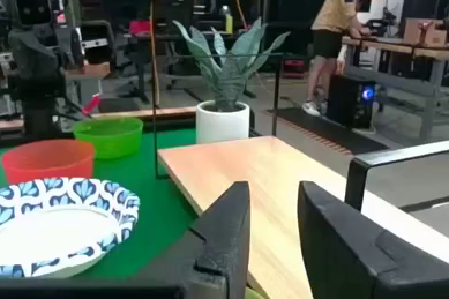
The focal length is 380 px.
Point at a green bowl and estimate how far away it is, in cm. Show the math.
Location: (111, 137)
Endpoints: (75, 138), (141, 138)
Size in pixels = 141 - 75 = 66 px
Actual size ≈ 10.6 cm
Depth = focal length * actual size / size in pixels = 380 * 10.6 / 66 = 61.0 cm
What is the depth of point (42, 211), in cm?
43.0
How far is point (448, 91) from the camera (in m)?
3.43
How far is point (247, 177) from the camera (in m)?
0.46
